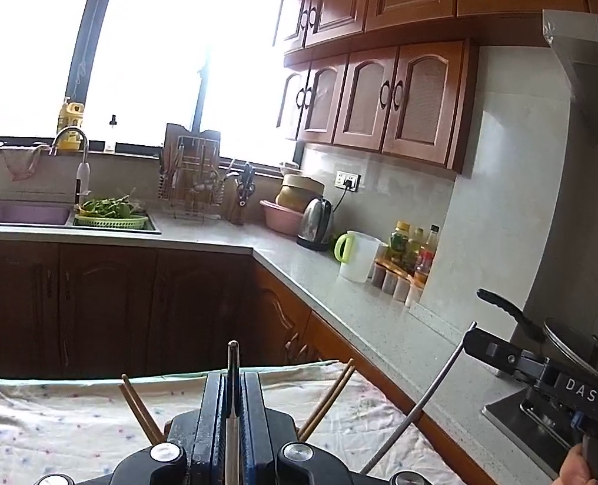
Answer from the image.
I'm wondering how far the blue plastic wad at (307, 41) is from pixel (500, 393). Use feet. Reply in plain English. I'd need a view that shows the blue plastic wad, and this one doesn't.
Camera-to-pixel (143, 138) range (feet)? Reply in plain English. Pixel (143, 138) sits about 5.7 ft away.
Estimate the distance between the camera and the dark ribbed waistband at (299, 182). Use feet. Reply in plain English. I'd need a view that shows the dark ribbed waistband, and this one doesn't.
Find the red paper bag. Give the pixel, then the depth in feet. I don't see a red paper bag.
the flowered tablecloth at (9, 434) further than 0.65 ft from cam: Yes
